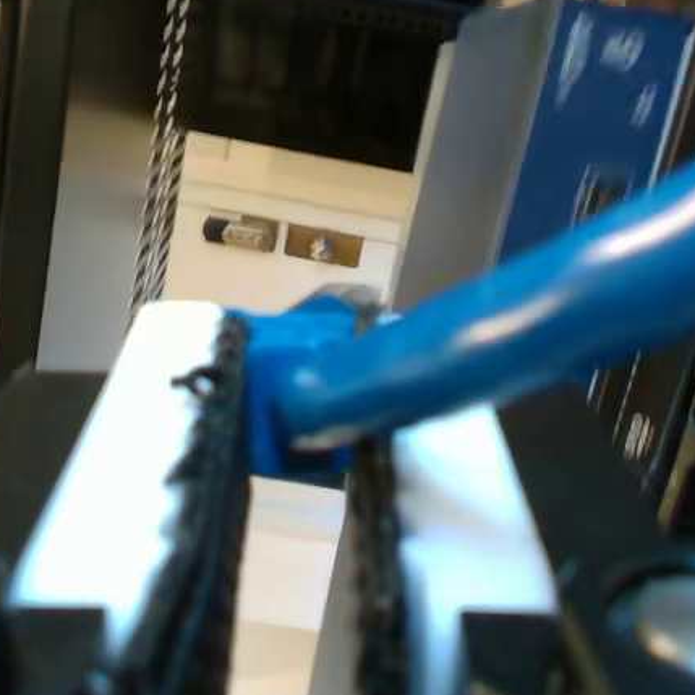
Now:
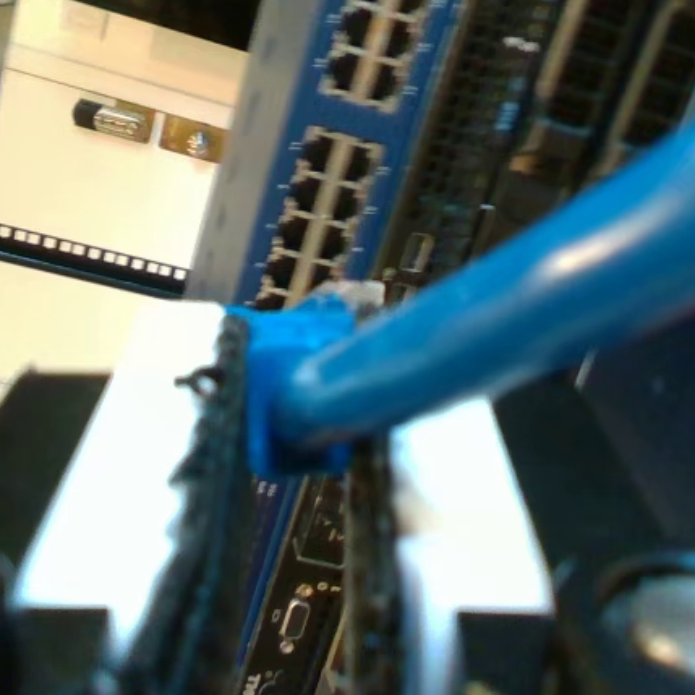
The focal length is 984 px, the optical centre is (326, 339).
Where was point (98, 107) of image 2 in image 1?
[225, 223]
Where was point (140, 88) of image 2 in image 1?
[264, 202]
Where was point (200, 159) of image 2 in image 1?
[322, 262]
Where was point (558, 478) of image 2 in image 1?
on the gripper
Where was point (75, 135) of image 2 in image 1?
[204, 248]
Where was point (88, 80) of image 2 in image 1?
[214, 198]
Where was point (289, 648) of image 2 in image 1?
out of view
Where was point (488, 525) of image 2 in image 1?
moved
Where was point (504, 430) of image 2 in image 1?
on the gripper
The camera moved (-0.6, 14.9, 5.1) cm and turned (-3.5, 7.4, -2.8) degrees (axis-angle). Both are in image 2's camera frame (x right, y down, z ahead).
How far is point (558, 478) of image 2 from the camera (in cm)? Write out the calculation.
Match in image 1: it moves with the camera, so can't triangulate
Depth by eye ≈ 7.9 cm
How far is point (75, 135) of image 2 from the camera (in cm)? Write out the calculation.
Match in image 1: (204, 248)
Lens distortion: small
With the camera's turn undone = (204, 248) rotated by (3.5, -7.4, 2.8) degrees = (77, 175)
Shift in y = 175 - 135 = 40 px
Pixels from centre = 175 - 339 = -164 px
Depth = (focal length · move down - pixels from centre · move ahead) / shift = (984 · 14.9 - (-164) · 5.1) / 40 = (14661.6 - (-836.4)) / 40 = 15498 / 40 = 387.4 cm
